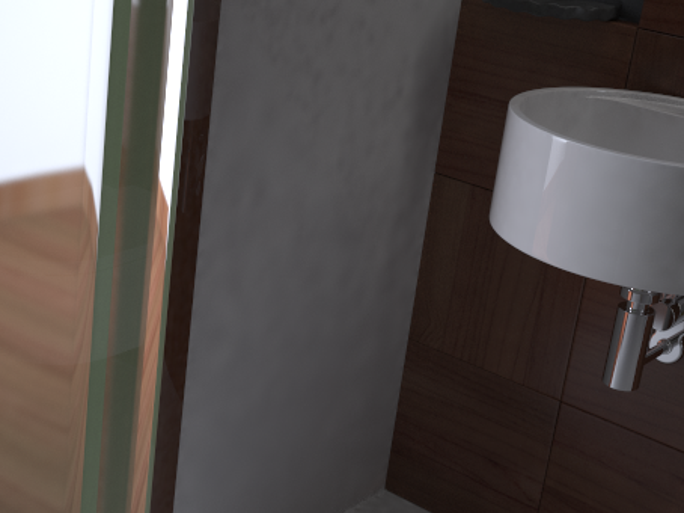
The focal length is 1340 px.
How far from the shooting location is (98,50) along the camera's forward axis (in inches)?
23.1

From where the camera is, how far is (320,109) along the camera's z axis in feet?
6.65

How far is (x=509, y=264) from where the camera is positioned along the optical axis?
7.55 feet

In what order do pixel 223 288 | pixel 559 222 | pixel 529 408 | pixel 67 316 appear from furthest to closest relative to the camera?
pixel 529 408, pixel 223 288, pixel 559 222, pixel 67 316

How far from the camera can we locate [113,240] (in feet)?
2.08

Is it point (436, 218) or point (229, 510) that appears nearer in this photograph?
point (229, 510)

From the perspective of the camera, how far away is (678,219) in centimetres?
169

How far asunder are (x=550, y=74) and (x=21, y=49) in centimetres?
171

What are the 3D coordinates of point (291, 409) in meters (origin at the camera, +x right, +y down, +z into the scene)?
(-0.08, 0.25, 2.22)

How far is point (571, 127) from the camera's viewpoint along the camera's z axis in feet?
6.71

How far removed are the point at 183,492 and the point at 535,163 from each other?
74cm

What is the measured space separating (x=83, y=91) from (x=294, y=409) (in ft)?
5.49

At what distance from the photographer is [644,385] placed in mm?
2194

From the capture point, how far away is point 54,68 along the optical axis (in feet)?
1.87

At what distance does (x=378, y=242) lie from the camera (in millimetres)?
2280

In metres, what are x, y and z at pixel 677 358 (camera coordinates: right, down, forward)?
(0.52, 0.16, 2.14)

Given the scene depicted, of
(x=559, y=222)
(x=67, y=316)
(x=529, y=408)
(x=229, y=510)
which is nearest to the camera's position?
(x=67, y=316)

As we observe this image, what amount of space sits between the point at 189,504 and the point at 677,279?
824mm

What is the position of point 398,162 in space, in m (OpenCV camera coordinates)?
(0.09, -0.16, 2.25)

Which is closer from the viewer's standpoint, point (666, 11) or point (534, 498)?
point (666, 11)

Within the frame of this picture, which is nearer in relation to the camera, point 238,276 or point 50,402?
point 50,402

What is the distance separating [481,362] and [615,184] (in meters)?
0.74

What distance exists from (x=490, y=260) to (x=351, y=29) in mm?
515
